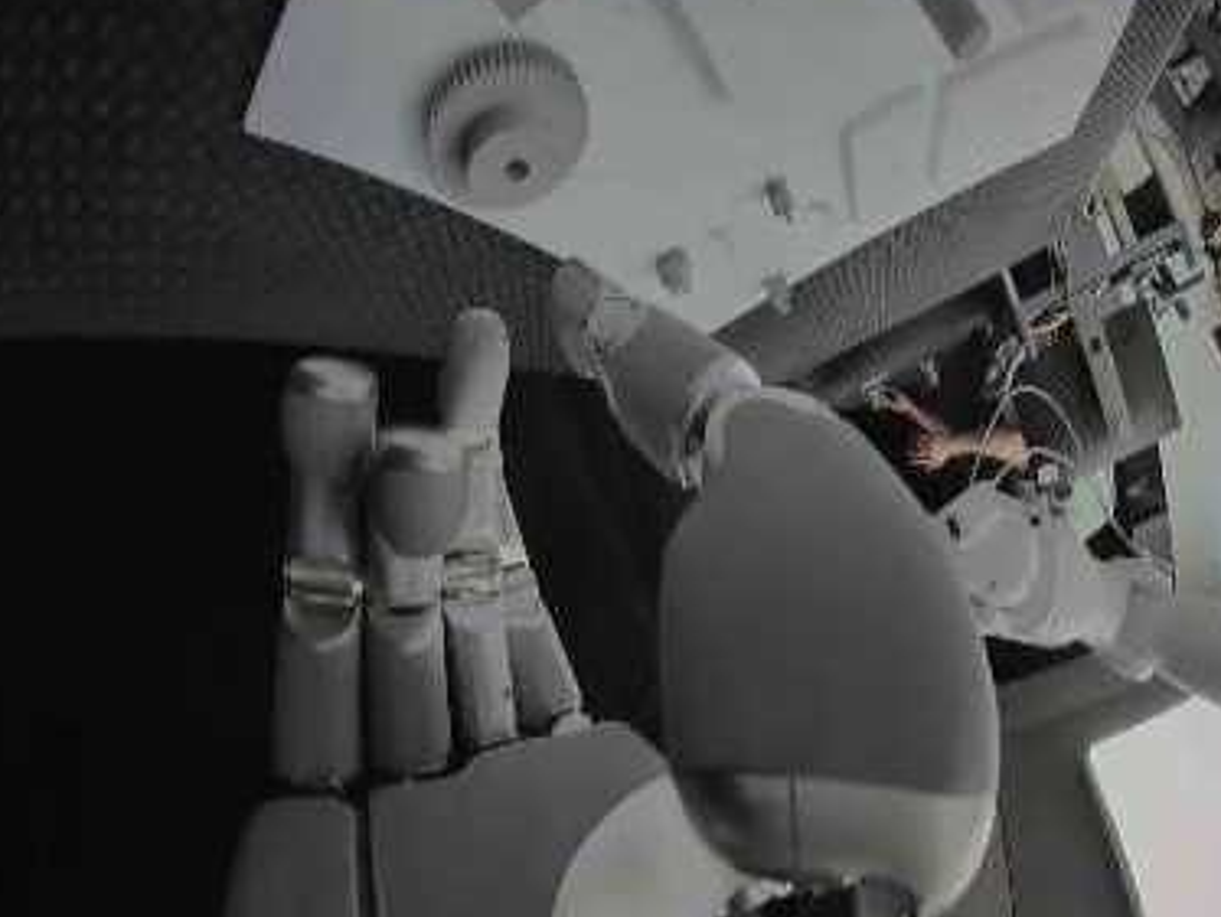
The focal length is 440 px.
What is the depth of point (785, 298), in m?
0.337
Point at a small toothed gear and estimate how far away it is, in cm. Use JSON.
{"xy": [507, 119], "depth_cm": 12.4}
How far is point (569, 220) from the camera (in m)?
0.212
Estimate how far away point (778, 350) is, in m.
0.565
